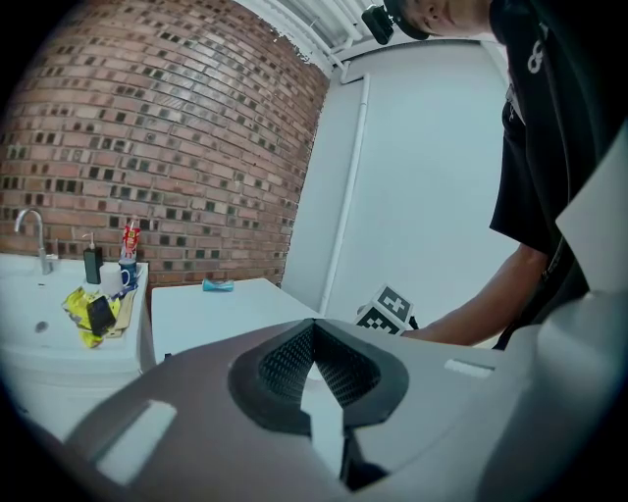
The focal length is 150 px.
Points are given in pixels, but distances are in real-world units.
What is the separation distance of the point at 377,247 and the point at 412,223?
0.669 feet

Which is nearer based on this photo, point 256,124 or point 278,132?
point 256,124

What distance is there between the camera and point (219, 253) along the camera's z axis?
28.10 inches

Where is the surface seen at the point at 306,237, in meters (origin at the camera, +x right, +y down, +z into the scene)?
(-0.056, -0.068, 0.993)

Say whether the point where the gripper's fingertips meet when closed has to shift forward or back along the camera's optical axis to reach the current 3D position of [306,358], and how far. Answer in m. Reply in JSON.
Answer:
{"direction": "back", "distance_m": 0.021}

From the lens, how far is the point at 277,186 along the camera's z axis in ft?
2.90

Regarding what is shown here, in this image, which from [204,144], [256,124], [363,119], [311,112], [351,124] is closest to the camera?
[204,144]

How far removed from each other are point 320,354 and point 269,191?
913mm

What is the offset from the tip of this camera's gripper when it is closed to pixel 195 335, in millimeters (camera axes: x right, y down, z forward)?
(-353, 202, 213)

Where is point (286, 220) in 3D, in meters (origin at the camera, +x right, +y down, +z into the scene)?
(-0.200, -0.193, 1.009)

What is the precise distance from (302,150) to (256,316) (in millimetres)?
1061

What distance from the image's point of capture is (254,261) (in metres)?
0.90

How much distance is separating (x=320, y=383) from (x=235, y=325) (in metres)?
0.32

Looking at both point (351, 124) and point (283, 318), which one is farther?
point (351, 124)

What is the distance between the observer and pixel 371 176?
28.73 inches

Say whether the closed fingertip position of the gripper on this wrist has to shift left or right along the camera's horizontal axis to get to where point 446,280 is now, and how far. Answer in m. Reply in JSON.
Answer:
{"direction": "right", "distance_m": 0.552}

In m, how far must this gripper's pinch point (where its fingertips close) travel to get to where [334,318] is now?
0.81

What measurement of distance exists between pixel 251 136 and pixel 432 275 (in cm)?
112.7

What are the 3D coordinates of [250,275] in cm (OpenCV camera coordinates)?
(-41.1, 17.5, 89.8)

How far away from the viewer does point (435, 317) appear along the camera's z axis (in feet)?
1.68

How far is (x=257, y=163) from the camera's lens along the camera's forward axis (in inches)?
29.18

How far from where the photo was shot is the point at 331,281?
0.83m

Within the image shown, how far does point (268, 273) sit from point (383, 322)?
923 millimetres

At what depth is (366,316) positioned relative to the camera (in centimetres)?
20.0

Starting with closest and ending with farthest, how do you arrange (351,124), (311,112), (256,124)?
(256,124), (351,124), (311,112)

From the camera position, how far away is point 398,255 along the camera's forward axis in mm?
638

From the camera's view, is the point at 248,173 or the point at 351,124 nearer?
the point at 248,173
